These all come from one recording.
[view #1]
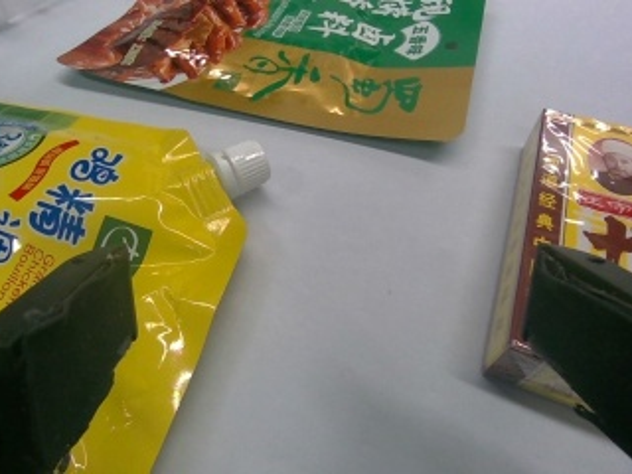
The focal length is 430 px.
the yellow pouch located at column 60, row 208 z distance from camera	155 millimetres
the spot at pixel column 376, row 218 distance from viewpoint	188 millimetres
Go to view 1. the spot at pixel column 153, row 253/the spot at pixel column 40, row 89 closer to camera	The spot at pixel column 153, row 253
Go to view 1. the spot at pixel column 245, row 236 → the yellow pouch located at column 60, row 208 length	70 millimetres
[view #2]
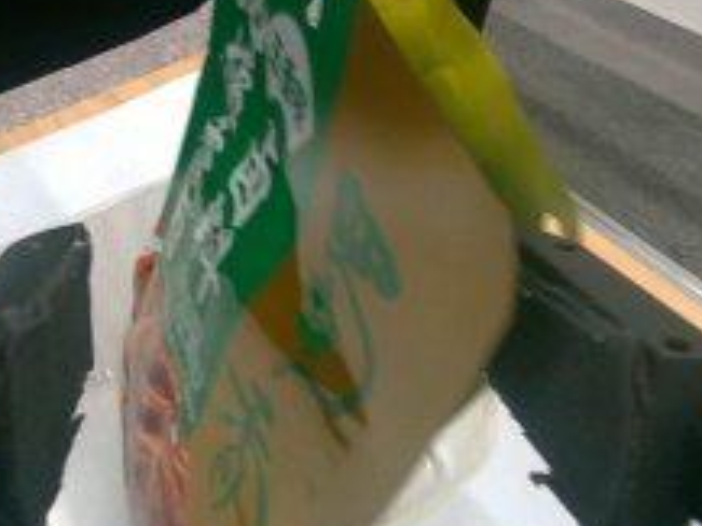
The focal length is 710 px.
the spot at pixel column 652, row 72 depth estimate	1645 millimetres
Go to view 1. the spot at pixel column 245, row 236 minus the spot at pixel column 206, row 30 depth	-87 millimetres
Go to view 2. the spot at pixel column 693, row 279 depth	1270 millimetres
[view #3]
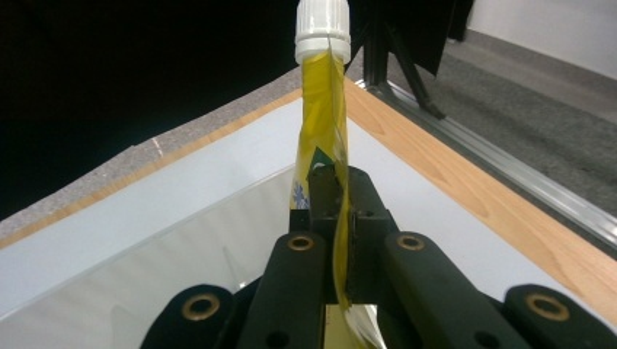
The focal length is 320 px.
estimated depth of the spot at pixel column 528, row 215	285 millimetres
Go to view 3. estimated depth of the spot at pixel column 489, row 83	1388 millimetres
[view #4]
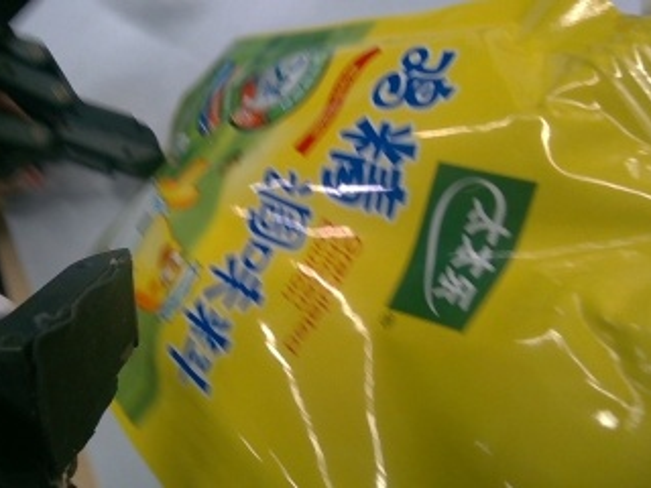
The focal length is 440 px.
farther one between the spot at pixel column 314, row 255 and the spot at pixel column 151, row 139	The spot at pixel column 151, row 139
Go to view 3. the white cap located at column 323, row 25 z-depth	112 millimetres
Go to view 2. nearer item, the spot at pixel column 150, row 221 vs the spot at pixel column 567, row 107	The spot at pixel column 150, row 221
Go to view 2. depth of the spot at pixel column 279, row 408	137 millimetres
